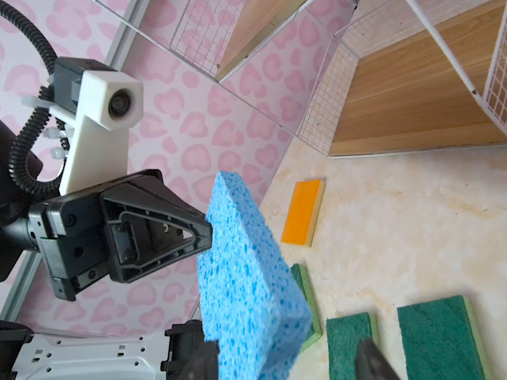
[request] Between the green sponge at (449, 374) and the image centre, which has the larger pixel x-coordinate, the object or the centre?
[A] the centre [B] the object
[reply] B
[request] Under the rule 'ignore the green sponge at (449, 374) unless it is the nearer of it and the orange sponge at (303, 210) to the lens', is the green sponge at (449, 374) ignored?
[A] no [B] yes
[reply] A
[request] Suppose the robot spins its wrist half a turn around the camera's viewing axis. Would the green sponge at (449, 374) then appear left or right of the orange sponge at (303, 210)?
[A] left [B] right
[reply] A
